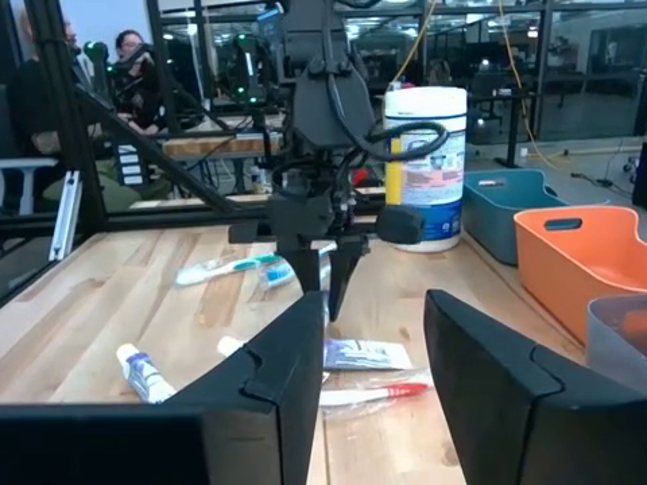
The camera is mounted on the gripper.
- At what distance from the camera does the office chair located at [6, 128] appear (meters)? Digits only.
= 1.949
- From the viewpoint of this shot, is the point at [502, 239] under 0.3 m away? Answer yes or no.
= no
- Are the camera and the point at [417, 90] separated by more than 0.3 m? Answer yes or no.
= yes
- Find the real distance, not the image one, between the office chair located at [6, 128] and the point at [82, 200]. Use meters. Digits only.
= 1.630
- Guess how far the point at [615, 392] is from the lens. Use meters. Digits only.
= 0.058
- Which has the larger depth value, the point at [170, 206] or the point at [171, 390]?
= point at [170, 206]
